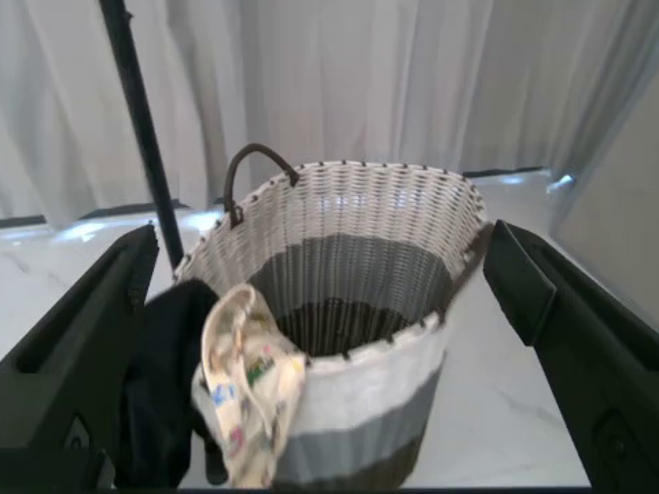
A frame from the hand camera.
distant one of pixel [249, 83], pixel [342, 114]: pixel [342, 114]
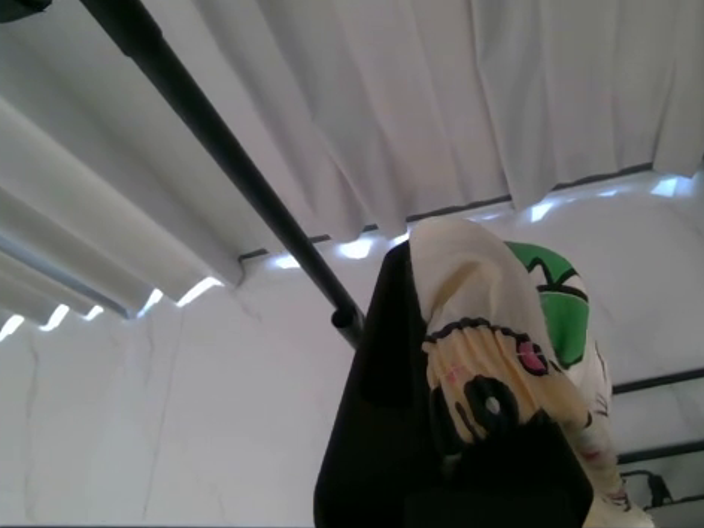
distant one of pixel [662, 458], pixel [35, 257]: pixel [35, 257]
